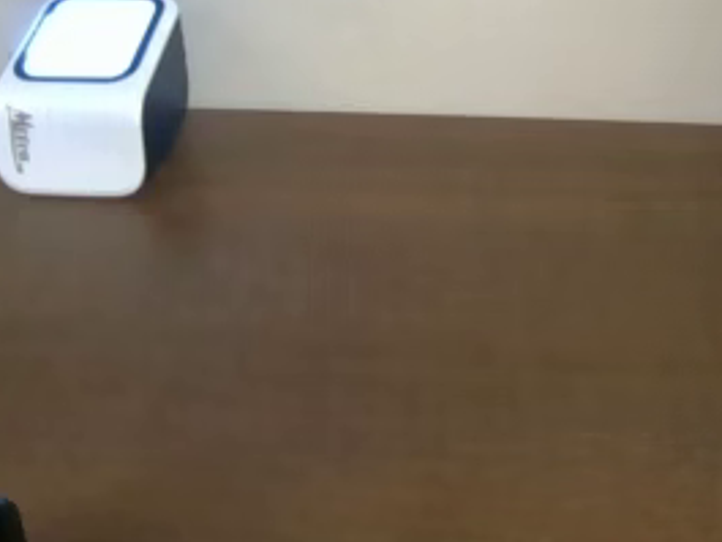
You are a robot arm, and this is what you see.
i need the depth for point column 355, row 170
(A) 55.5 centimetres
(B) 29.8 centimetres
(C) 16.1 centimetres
(A)

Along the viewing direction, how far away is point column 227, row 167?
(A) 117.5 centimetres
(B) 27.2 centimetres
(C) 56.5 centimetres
(C)

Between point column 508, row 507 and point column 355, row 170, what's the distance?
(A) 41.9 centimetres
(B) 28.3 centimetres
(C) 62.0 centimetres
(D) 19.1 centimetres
(B)

